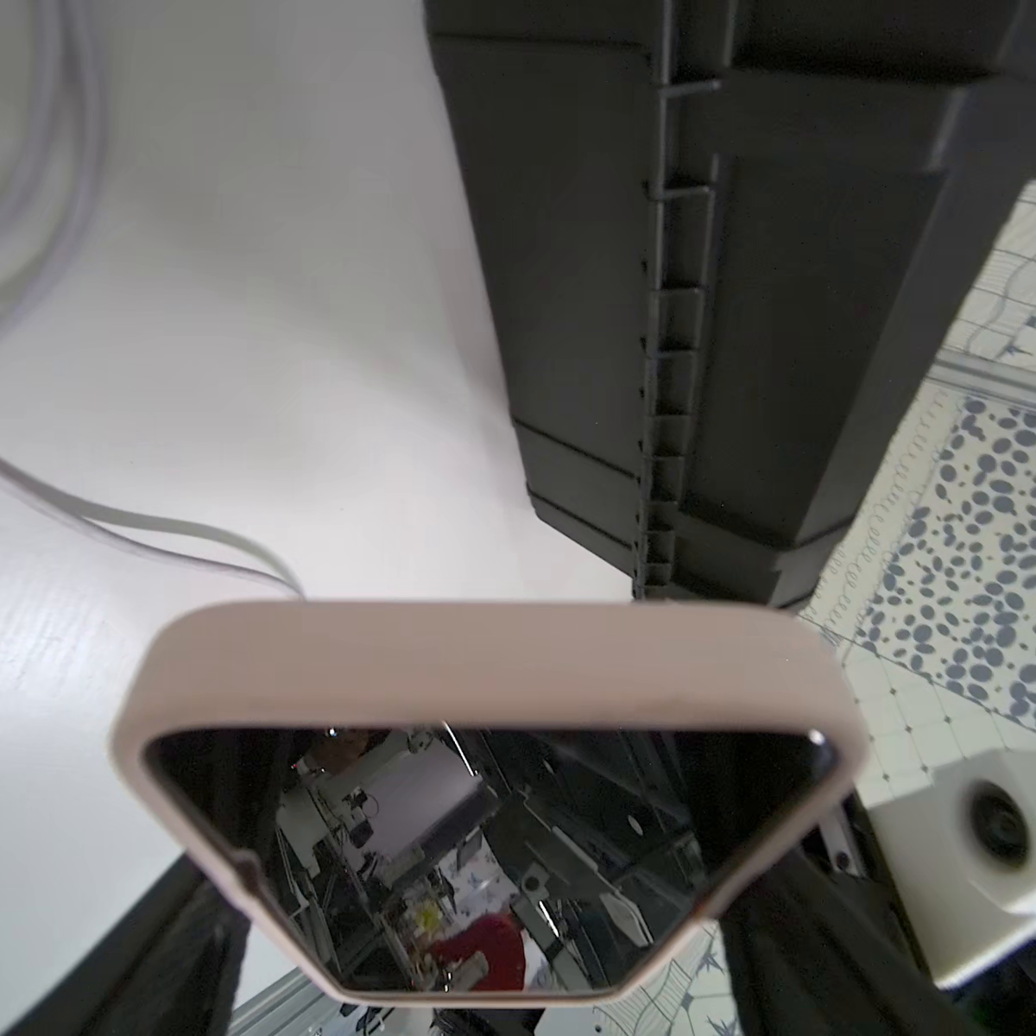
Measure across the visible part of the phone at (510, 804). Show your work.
Actual span: about 6.7 cm
Opposite edges: (147, 804), (834, 805)
Apparent span = sqrt((834 - 147)^2 + (805 - 804)^2) = 687 px
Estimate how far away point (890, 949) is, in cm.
6.3
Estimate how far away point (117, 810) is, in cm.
22.2
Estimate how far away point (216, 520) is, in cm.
20.6
